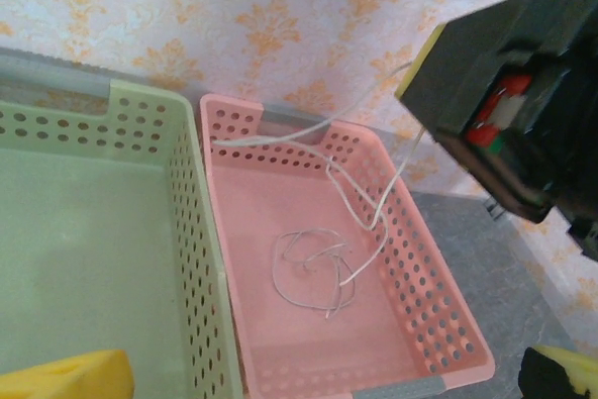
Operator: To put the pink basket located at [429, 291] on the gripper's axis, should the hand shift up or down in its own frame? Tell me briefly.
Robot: Shift down.
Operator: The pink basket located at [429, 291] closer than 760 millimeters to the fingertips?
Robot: Yes
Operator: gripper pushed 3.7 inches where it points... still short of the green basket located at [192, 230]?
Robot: Yes
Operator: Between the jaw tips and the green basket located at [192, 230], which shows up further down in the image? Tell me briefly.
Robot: In the image, the jaw tips appear further down.
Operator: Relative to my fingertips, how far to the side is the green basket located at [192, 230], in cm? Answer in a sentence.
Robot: To line the gripper up with the green basket located at [192, 230], it needs to move 10.2 centimeters to the left.
